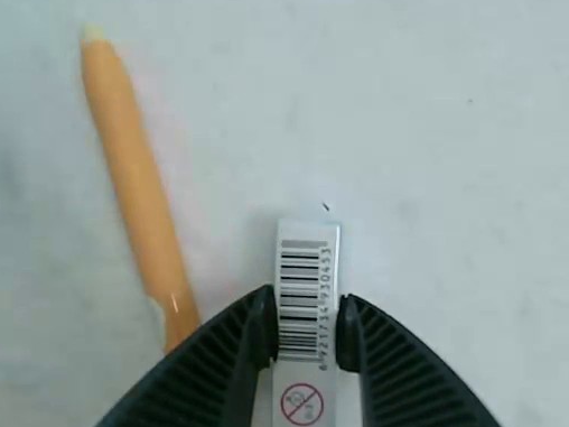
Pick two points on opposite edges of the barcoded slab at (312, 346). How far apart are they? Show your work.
Real size ≈ 1.5 cm
Edges: (278, 345), (333, 347)
Size in the image = √((333 − 278)² + (347 − 345)²) = 55 px
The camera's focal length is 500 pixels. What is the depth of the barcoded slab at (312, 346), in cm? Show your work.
Distance from the camera = focal length × real size ÷ size in the image = 500 × 1.5 ÷ 55 = 13.6 cm
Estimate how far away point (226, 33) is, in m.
0.142
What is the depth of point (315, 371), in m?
0.134
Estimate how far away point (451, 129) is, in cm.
14.0
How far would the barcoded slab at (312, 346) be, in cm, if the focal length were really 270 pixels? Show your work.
Distance from the camera = focal length × real size ÷ size in the image = 270 × 1.5 ÷ 55 = 7.4 cm
